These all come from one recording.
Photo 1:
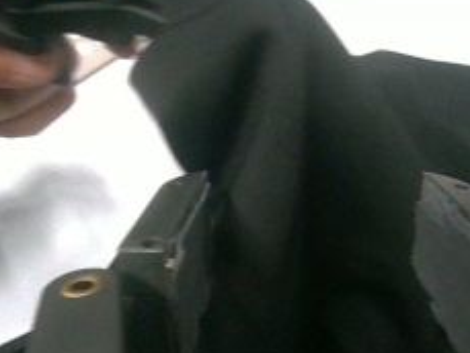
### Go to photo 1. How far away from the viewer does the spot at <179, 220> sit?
approx. 3.2in

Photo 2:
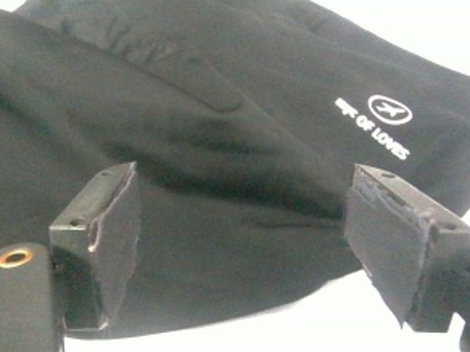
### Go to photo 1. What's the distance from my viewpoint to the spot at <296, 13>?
approx. 5.3in

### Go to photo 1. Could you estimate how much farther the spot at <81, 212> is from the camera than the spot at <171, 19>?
approx. 5.7in

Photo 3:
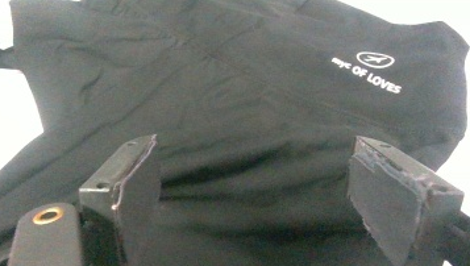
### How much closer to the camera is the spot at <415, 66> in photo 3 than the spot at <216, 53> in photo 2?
1.4in

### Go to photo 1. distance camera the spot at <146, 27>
approx. 5.4in

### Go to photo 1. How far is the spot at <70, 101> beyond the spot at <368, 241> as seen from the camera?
approx. 2.0in

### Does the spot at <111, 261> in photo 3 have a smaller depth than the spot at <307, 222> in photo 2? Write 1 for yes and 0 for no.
1

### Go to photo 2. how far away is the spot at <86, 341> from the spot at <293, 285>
approx. 3.8in

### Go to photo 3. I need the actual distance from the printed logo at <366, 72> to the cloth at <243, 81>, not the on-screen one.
approx. 3.3in

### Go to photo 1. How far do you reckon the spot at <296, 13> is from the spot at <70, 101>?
approx. 4.3in

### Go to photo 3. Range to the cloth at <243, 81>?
approx. 8.1in

